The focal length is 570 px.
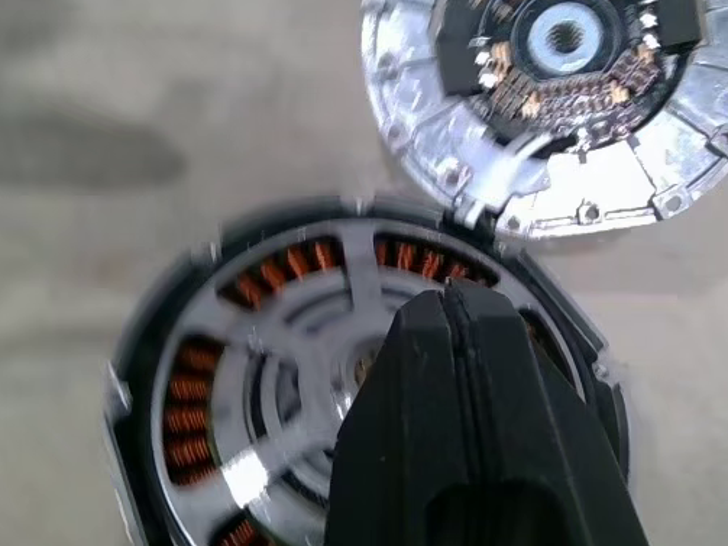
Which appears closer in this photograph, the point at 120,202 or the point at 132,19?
the point at 120,202

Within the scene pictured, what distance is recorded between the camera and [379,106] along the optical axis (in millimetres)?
134

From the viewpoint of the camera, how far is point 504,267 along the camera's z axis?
0.123 meters

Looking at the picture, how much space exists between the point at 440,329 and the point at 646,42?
9.2cm

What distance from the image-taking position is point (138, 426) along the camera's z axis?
0.105 meters

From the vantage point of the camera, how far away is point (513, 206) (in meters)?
0.128

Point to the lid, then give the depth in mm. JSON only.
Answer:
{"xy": [572, 68], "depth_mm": 129}

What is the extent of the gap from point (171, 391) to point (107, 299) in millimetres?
41

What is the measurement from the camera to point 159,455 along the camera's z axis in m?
0.108

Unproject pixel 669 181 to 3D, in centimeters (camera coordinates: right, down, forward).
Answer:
(6.7, -2.0, 12.1)

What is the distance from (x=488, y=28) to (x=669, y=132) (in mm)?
47

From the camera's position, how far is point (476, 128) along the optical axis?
13.1cm

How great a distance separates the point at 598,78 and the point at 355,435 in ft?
0.336

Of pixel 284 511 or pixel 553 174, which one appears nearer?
pixel 284 511

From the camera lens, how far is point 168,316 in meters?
0.110

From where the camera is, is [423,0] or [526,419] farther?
[423,0]

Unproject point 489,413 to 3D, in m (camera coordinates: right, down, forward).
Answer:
(0.014, 0.016, 0.063)

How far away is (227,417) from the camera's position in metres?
0.108

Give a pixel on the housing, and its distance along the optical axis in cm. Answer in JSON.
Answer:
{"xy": [307, 375], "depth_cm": 11.2}
